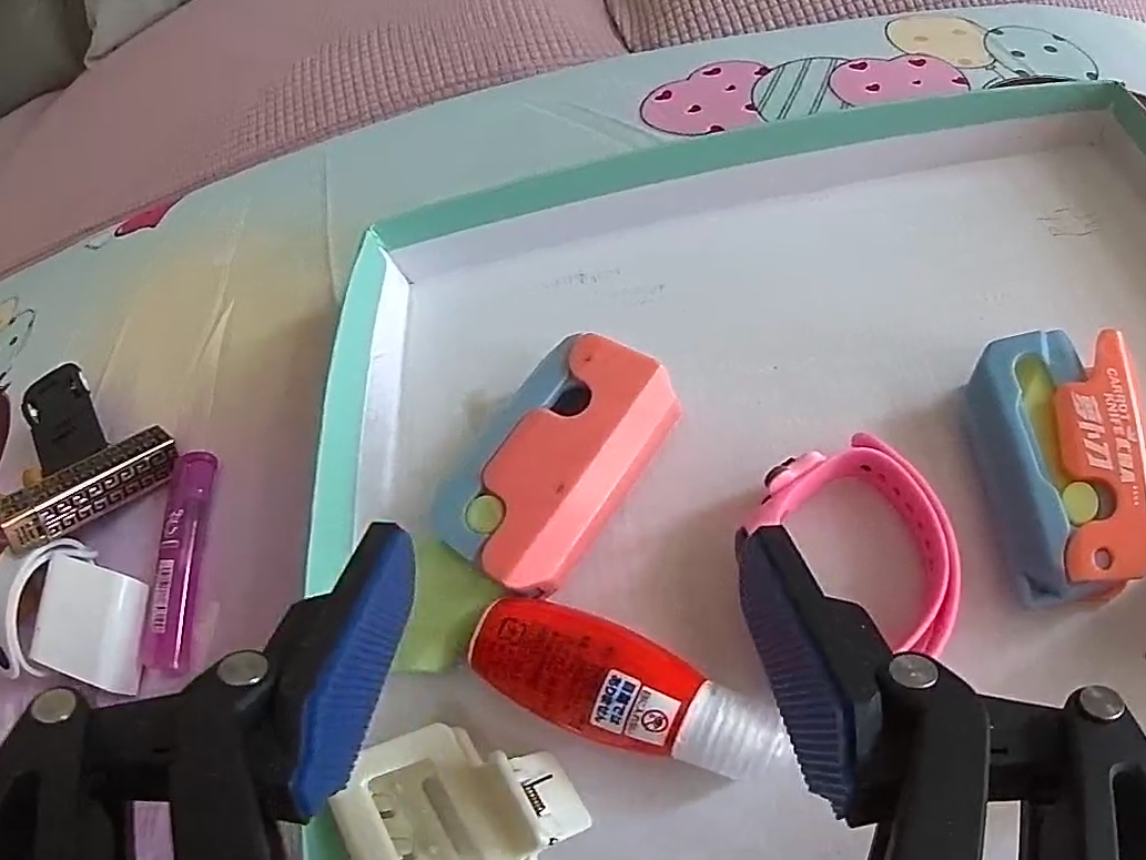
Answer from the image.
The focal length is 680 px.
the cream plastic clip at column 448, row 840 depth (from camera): 121 mm.
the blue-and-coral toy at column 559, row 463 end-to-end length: 69 mm.
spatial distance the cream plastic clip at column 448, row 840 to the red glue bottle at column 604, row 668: 54 mm.
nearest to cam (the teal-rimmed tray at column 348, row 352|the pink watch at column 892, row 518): The pink watch.
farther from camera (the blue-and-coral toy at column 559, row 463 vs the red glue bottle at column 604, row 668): The blue-and-coral toy.
